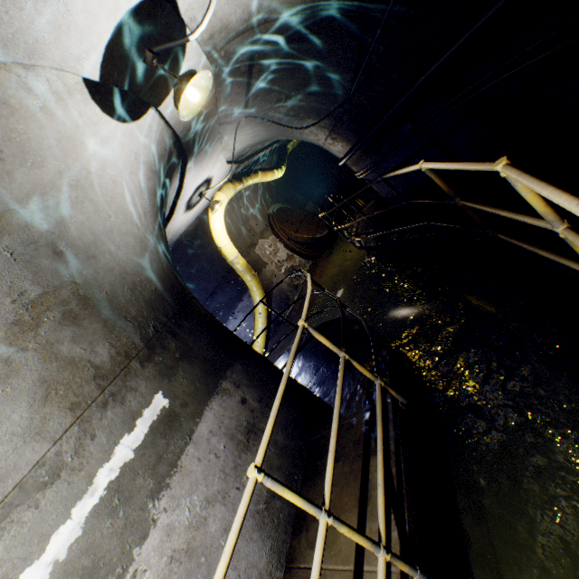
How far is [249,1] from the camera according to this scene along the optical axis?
3.04 m

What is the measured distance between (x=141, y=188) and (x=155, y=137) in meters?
0.70

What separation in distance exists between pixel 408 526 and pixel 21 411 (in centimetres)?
283

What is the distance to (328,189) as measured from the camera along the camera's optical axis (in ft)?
56.1

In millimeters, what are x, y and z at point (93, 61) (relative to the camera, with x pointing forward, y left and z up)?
(2162, 1463, 1699)

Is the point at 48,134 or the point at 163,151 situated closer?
the point at 48,134

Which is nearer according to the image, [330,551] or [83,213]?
[330,551]

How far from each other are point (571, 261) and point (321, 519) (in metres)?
2.29

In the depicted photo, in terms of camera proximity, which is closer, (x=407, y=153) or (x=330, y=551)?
(x=330, y=551)

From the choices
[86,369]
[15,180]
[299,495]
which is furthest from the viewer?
[86,369]

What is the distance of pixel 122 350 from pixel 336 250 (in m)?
10.9

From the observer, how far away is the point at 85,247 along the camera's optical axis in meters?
2.65

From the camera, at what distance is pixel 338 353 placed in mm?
2697

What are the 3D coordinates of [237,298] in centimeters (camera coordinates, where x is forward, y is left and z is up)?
(975, 175, -29)

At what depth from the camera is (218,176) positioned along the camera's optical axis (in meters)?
7.07

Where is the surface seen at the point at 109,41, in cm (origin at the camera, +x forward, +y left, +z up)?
(216, 134, 185)

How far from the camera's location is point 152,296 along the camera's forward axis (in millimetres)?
3283

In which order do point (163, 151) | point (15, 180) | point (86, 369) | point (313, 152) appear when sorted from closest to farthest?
point (15, 180) → point (86, 369) → point (163, 151) → point (313, 152)

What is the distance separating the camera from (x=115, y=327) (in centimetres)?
279

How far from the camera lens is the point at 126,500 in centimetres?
225

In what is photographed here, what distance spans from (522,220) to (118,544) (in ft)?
11.8

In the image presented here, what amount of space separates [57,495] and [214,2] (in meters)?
3.83

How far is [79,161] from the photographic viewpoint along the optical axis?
2.52 m
